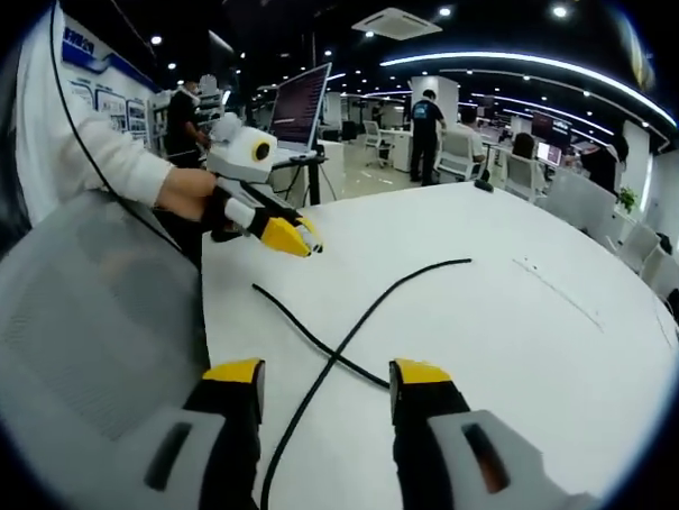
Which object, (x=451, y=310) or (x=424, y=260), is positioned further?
(x=424, y=260)

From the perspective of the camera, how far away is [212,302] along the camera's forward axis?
329 millimetres

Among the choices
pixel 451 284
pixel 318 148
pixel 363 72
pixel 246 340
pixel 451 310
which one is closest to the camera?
pixel 246 340

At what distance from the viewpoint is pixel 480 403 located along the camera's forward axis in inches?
7.32

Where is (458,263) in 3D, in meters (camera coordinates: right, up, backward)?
(0.227, -0.016, -0.411)

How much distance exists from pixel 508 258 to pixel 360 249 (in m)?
0.329

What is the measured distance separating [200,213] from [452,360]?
0.359m

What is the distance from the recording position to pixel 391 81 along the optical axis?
4788 mm

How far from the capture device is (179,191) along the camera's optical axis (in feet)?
0.778

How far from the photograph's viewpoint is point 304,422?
0.187 m

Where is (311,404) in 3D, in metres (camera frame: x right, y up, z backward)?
(-0.027, -0.152, -0.205)

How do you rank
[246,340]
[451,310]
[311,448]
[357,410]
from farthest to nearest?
[451,310]
[246,340]
[357,410]
[311,448]

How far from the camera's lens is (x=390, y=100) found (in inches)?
194.90

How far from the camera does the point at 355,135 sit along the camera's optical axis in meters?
5.243

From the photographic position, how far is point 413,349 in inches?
10.26

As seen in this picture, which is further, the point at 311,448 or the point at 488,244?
the point at 488,244

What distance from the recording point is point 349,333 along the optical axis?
283mm

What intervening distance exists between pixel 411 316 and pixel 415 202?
0.456m

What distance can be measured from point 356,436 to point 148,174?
1.224 ft

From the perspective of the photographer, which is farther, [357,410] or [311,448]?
[357,410]

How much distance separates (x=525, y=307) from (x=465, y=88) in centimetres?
663.0

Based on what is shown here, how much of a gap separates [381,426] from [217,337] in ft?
0.757

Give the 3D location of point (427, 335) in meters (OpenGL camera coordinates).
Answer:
(0.113, -0.103, -0.278)
